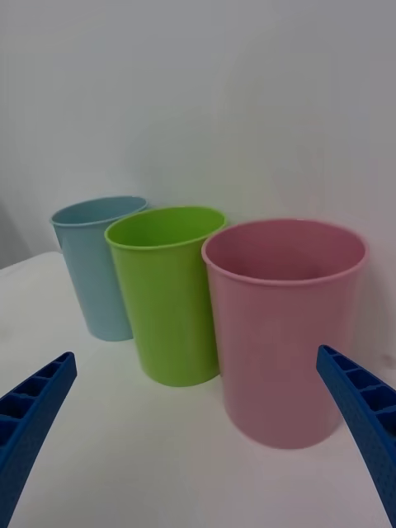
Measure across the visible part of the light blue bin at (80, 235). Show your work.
True size ≈ 23.6 cm
Edges: (86, 323), (100, 198)
Size in pixels = sqrt((100 - 86)^2 + (323 - 198)^2) = 126 px
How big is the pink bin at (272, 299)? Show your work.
True size ≈ 26.5 cm
Edges: (285, 219), (285, 447)
Size in pixels = 447 - 219 = 228 px
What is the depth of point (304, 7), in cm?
31.9
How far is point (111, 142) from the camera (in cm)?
60.5
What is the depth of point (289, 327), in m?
0.290
